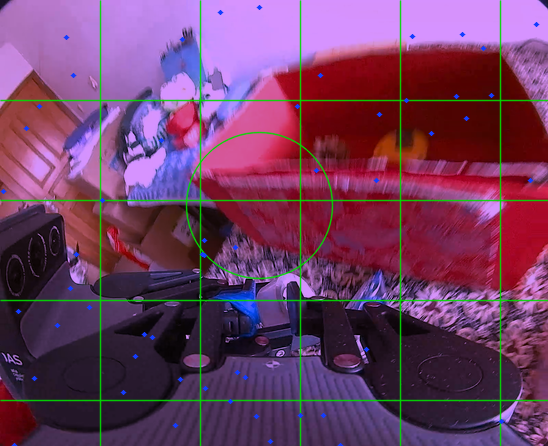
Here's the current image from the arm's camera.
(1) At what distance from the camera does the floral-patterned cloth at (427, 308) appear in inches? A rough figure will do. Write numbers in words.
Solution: seven inches
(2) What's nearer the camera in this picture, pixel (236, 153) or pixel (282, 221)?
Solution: pixel (282, 221)
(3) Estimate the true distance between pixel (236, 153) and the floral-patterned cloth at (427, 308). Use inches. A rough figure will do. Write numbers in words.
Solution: ten inches
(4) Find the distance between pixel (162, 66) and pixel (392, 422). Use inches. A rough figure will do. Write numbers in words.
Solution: forty-three inches
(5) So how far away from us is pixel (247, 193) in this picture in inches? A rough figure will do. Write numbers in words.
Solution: eight inches
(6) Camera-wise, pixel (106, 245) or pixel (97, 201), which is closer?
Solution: pixel (97, 201)
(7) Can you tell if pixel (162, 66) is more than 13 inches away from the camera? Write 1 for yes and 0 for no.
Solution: 1
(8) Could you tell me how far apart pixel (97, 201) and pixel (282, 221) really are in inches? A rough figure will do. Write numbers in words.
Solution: forty-nine inches
